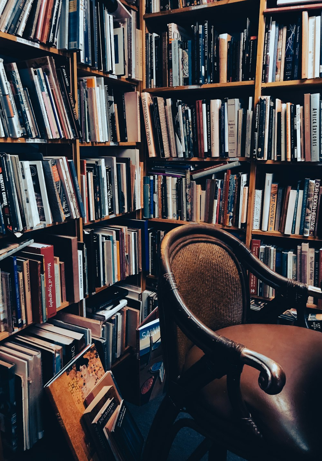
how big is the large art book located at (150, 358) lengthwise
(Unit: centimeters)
34 centimetres
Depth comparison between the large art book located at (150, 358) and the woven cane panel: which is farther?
the large art book
